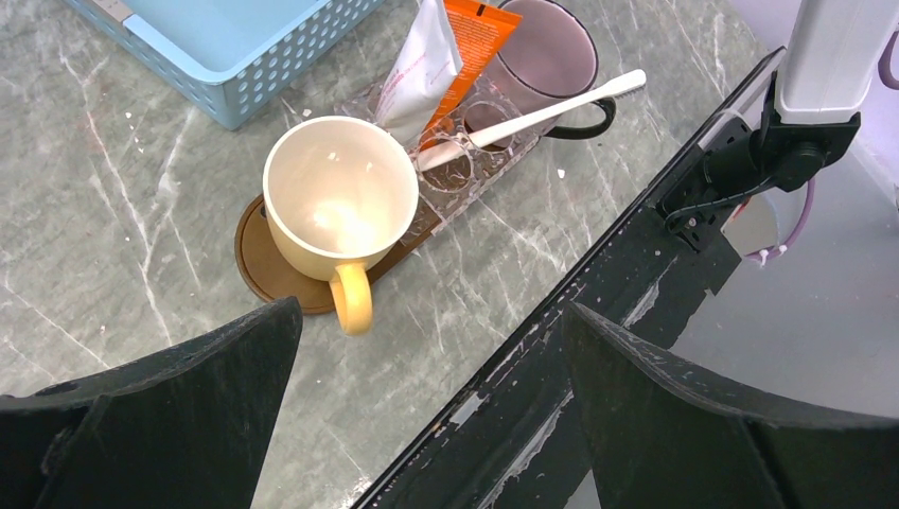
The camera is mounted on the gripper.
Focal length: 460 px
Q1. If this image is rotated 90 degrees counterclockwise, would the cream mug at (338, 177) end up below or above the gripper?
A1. below

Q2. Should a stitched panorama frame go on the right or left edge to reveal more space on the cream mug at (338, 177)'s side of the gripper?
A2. left

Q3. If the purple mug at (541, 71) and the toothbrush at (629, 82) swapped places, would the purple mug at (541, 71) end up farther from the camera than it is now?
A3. no

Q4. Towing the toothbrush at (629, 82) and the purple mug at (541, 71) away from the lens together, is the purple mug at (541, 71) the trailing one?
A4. no

